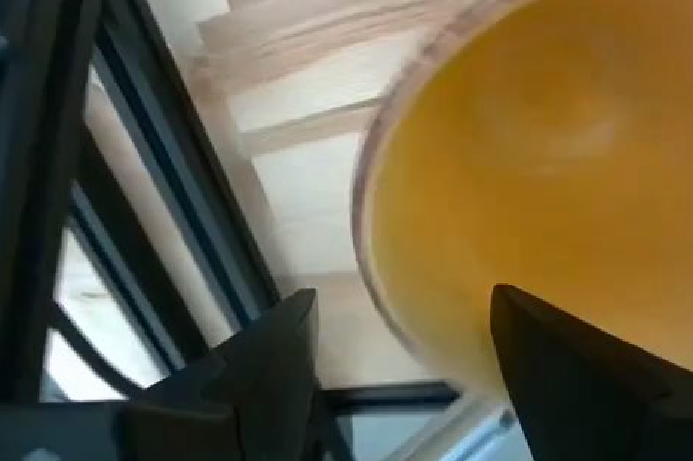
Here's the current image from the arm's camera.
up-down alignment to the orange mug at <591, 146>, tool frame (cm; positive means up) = 2.9
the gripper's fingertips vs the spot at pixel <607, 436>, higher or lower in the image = higher
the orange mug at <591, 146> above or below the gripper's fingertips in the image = above
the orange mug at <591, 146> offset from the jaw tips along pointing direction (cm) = 4.6
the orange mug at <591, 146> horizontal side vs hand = right
